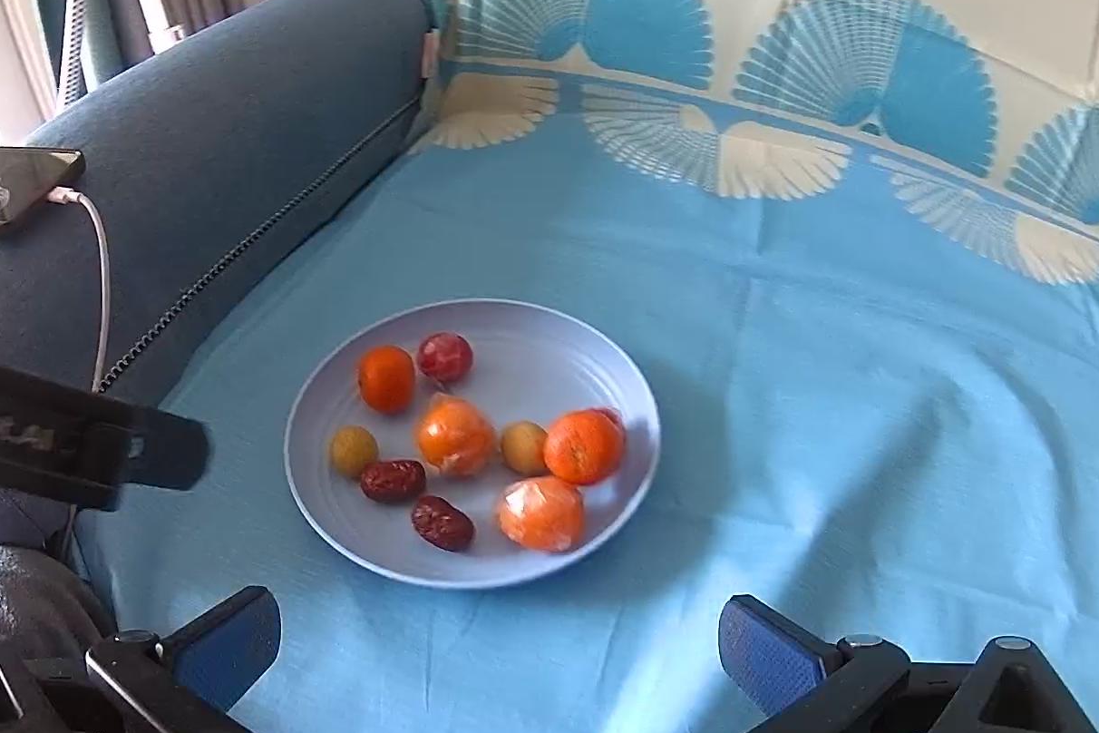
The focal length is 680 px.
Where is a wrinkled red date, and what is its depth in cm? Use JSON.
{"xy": [438, 519], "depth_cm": 31.4}
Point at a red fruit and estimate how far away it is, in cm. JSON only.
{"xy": [442, 356], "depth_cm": 38.0}
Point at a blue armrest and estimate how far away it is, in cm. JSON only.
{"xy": [221, 151], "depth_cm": 41.1}
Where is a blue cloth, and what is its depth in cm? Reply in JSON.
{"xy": [921, 445], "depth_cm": 34.3}
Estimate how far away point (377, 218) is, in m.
0.502
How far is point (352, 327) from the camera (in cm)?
42.4
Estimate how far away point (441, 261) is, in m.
0.470
